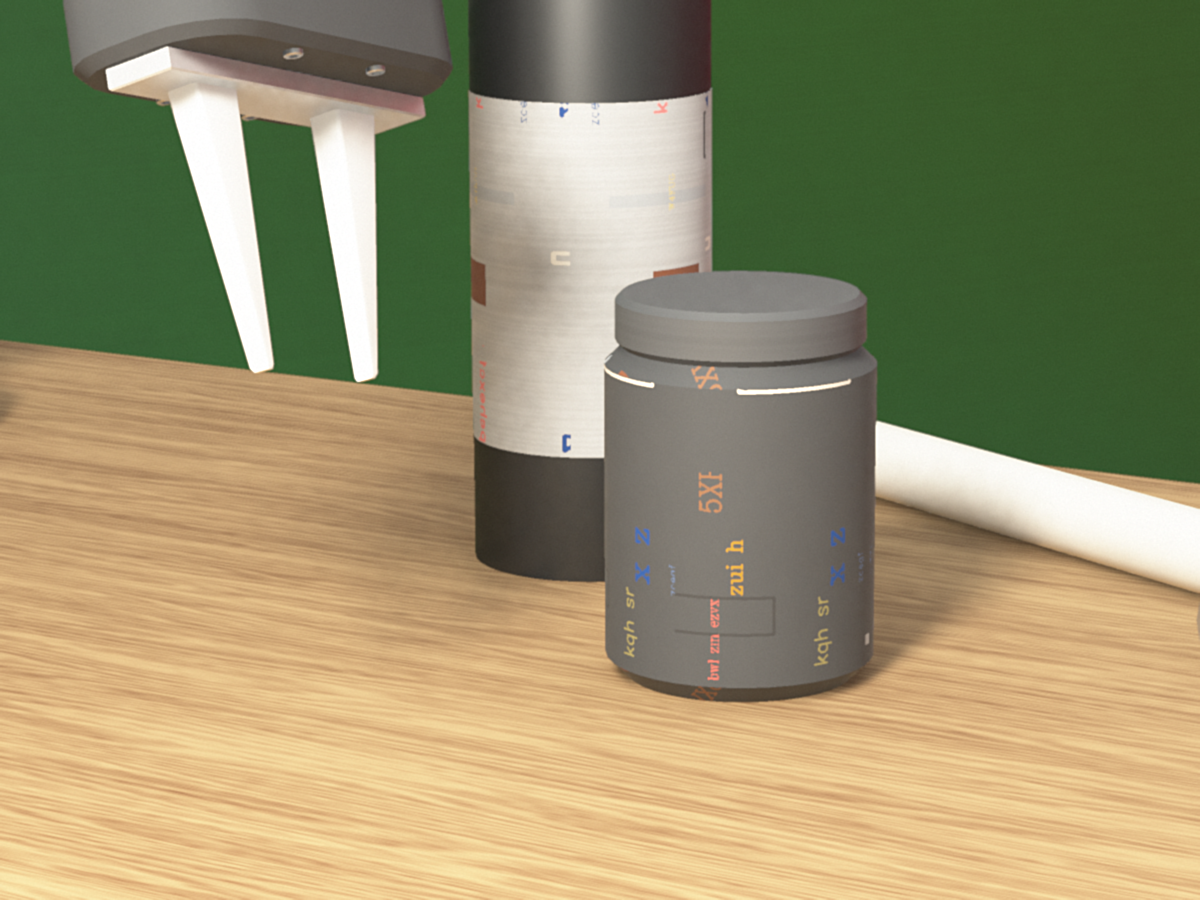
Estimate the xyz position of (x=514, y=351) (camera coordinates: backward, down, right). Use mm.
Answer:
(-1096, -31, -27)

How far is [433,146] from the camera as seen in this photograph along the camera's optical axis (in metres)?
3.572

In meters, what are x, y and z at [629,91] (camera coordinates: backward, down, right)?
(-1.071, -0.109, 0.009)

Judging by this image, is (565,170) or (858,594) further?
(565,170)

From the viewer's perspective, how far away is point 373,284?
3.036 ft

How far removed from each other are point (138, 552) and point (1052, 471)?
11.67 inches

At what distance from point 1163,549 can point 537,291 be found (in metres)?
0.207

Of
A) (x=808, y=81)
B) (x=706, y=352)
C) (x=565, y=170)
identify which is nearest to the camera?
(x=706, y=352)

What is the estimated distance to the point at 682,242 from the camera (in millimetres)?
1092

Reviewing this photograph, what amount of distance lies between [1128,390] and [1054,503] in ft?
9.869

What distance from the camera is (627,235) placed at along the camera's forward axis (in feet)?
3.546

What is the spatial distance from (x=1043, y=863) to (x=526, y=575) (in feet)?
0.983

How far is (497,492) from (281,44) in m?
0.262

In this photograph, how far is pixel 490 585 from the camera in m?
1.100

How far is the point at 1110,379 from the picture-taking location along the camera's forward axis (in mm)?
4074

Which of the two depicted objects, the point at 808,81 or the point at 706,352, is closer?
the point at 706,352

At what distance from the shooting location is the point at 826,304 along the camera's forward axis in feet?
3.160

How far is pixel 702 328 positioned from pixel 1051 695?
0.144 m

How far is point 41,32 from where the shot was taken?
3.338 meters

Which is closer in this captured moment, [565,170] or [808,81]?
[565,170]

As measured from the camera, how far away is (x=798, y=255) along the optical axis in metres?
3.822

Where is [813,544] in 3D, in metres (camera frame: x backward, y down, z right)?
(-0.965, 0.026, 0.058)

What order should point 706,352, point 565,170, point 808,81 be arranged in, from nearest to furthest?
1. point 706,352
2. point 565,170
3. point 808,81
